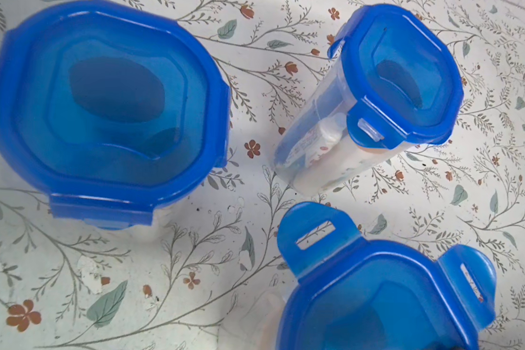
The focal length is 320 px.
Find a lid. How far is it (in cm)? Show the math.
Pixel: (85, 150)
Opposite edges: (33, 15), (180, 197)
Size in pixels = sqrt((180 - 33)^2 + (197 - 15)^2) = 234 px
Real size ≈ 8.7 cm
Distance = focal length * real size / size in pixels = 320 * 8.7 / 234 = 11.9 cm
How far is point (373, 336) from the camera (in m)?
0.127
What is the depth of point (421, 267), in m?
0.134
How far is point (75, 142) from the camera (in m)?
0.119
